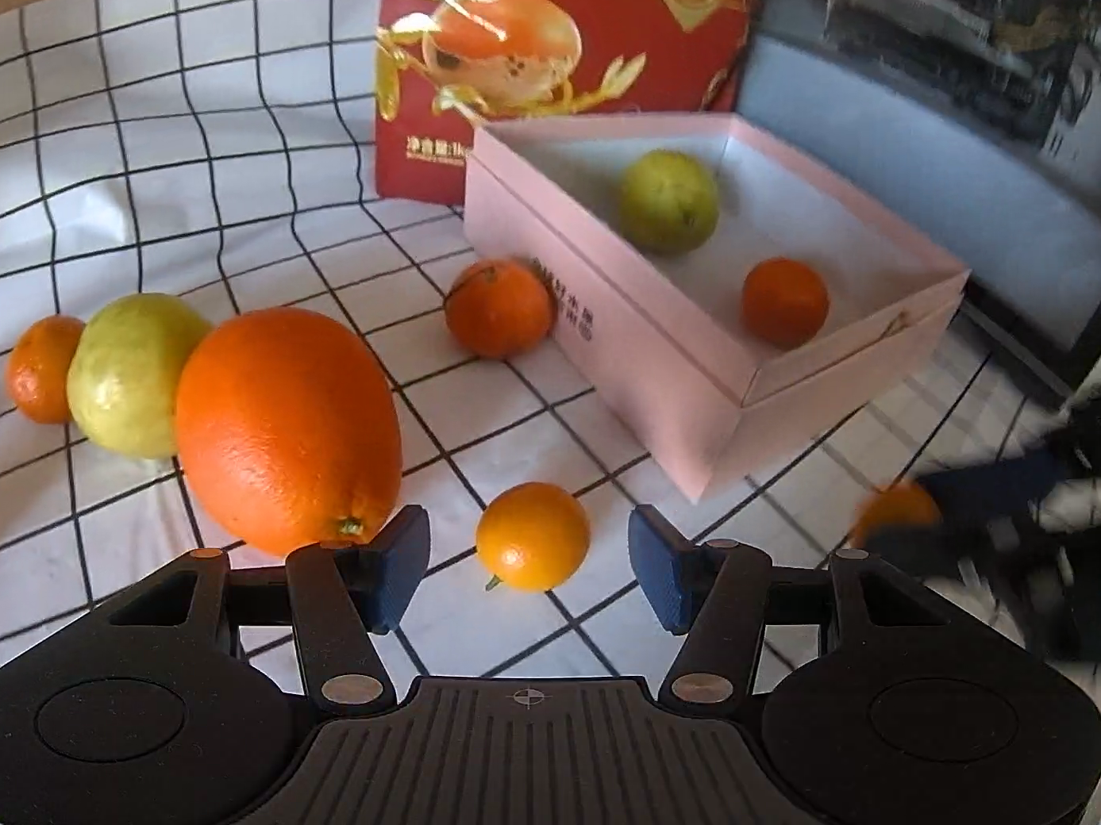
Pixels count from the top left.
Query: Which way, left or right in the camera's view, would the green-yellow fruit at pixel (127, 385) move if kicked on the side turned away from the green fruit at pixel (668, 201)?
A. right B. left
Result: A
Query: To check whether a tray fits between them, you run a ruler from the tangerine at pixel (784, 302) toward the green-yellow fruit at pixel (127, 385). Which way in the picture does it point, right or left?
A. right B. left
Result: B
